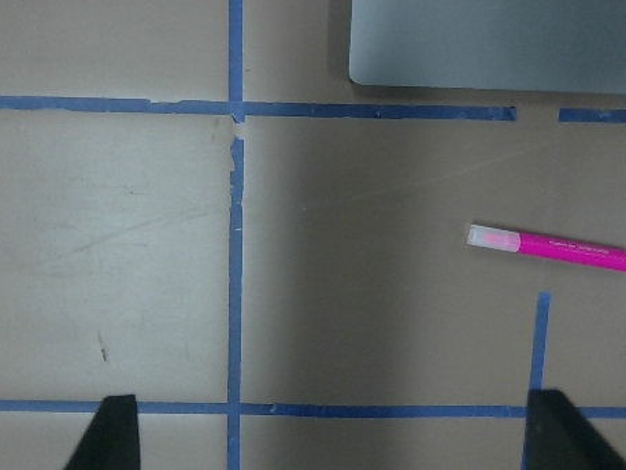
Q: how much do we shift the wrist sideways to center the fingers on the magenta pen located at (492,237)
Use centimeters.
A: right: 14.8
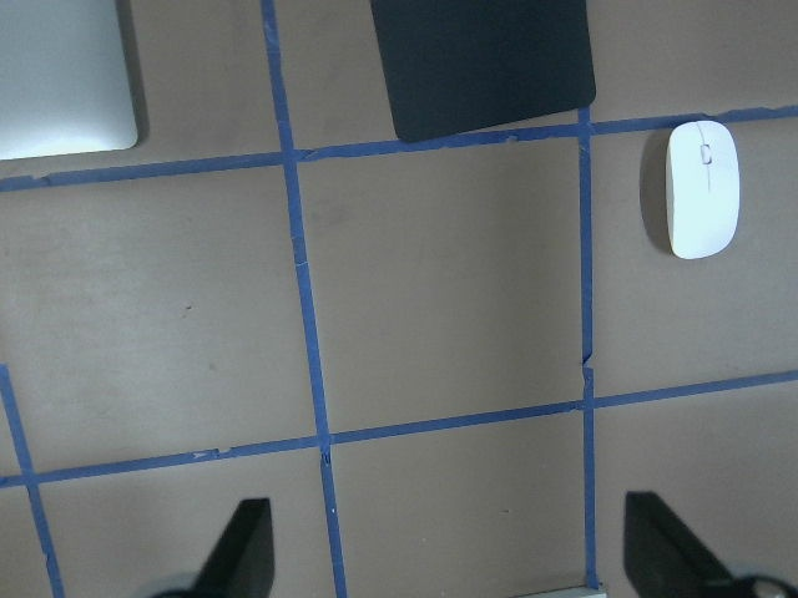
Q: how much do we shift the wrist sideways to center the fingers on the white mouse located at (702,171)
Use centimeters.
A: right: 23.0
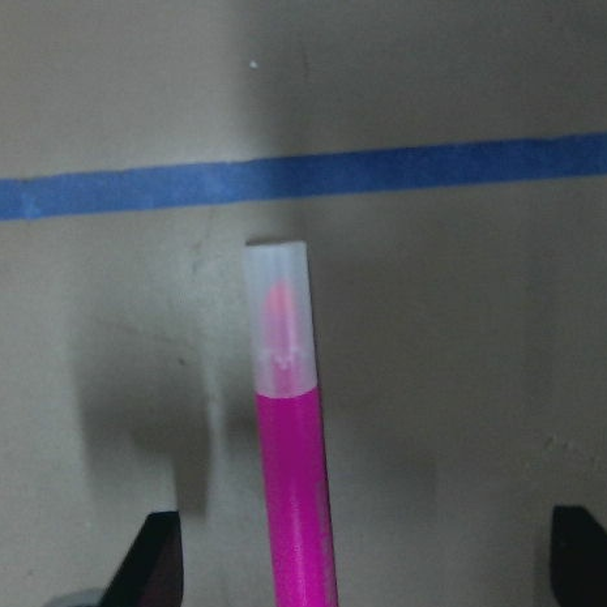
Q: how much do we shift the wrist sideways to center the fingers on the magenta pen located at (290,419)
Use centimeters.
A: left: 1.9
